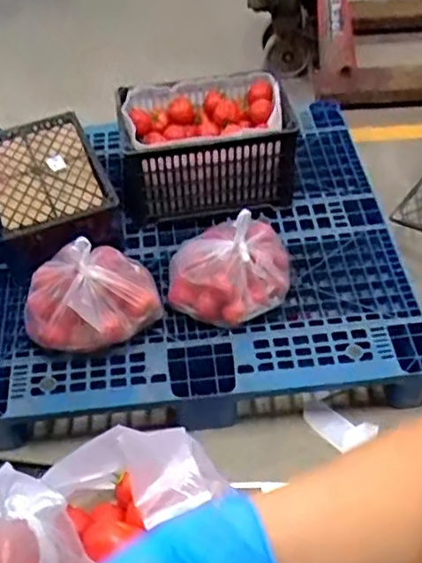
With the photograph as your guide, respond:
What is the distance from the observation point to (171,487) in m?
0.524

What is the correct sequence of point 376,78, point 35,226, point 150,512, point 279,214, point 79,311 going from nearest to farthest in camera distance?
point 150,512 → point 79,311 → point 35,226 → point 279,214 → point 376,78

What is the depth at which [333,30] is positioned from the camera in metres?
2.228

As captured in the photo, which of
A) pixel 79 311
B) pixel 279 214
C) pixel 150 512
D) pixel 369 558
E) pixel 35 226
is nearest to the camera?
pixel 369 558

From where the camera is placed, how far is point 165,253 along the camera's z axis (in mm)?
1768

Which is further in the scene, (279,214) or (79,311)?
(279,214)

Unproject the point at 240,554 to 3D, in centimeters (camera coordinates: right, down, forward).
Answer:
(1.5, 13.9, 31.3)

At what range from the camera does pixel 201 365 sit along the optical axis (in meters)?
1.487

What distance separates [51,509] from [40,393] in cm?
100.4

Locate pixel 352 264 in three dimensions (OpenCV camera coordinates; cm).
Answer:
(37.2, -4.3, 169.1)

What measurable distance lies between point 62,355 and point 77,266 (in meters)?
0.238

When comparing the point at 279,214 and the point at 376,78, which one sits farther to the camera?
the point at 376,78

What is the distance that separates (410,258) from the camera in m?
1.790

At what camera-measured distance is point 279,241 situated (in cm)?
166.8

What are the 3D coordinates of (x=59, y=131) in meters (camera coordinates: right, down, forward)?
(-0.437, -0.431, 1.860)

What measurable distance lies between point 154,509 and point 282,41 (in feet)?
7.683

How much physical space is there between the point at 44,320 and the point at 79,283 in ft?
0.432

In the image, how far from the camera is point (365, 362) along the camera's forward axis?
1479 mm

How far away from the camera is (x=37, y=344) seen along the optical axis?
1535 millimetres

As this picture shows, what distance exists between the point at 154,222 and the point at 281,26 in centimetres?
116.0

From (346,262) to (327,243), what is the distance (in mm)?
80

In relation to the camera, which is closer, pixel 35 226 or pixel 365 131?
pixel 35 226

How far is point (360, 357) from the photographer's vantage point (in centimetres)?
149.0
